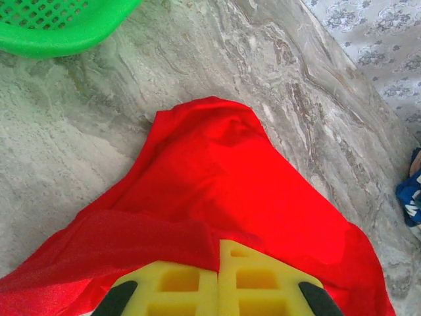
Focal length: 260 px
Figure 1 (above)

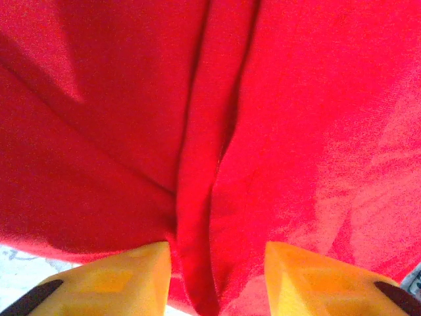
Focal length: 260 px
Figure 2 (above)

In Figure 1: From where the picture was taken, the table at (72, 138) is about 245 millimeters away.
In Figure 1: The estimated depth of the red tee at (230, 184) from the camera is 323 millimeters.
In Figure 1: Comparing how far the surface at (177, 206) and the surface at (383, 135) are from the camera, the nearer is the surface at (177, 206).
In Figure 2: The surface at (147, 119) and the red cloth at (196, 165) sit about 23 millimeters from each other.
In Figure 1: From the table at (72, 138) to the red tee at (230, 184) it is 182 millimeters.
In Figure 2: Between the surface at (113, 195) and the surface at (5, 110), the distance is 38 millimeters.
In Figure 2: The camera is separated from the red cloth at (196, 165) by 91 millimeters.
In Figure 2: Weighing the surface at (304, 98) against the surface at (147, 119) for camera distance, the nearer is the surface at (147, 119).
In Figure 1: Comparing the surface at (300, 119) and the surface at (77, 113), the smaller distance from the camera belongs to the surface at (77, 113).
